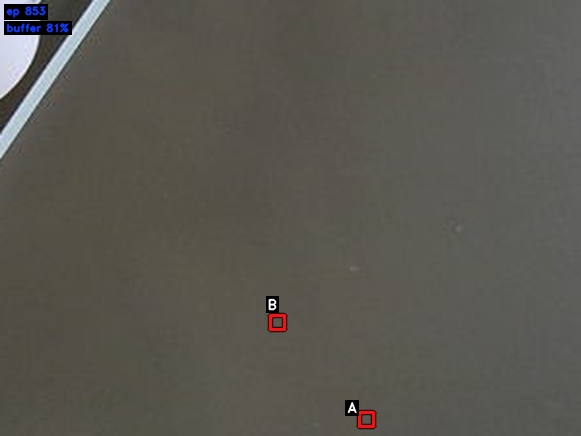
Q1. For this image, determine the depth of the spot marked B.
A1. 39.8 centimetres.

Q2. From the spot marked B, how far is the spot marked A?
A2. 5.6 centimetres.

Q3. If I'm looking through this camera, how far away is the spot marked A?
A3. 39.2 centimetres.

